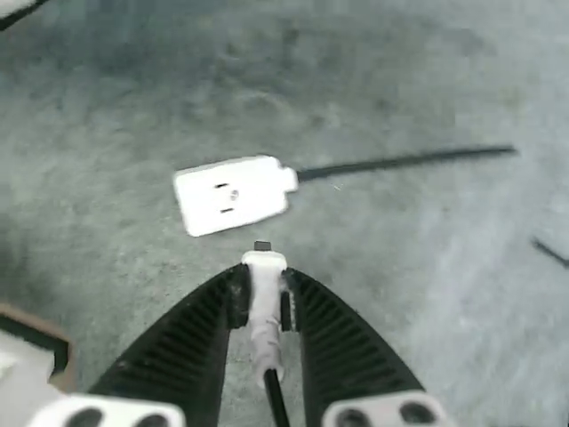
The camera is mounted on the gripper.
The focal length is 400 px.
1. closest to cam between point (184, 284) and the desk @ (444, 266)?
Point (184, 284)
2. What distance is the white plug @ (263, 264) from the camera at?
Approximately 132 millimetres
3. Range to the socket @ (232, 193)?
Approximately 183 millimetres
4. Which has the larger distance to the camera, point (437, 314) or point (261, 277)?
Point (437, 314)
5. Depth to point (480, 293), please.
Approximately 263 millimetres
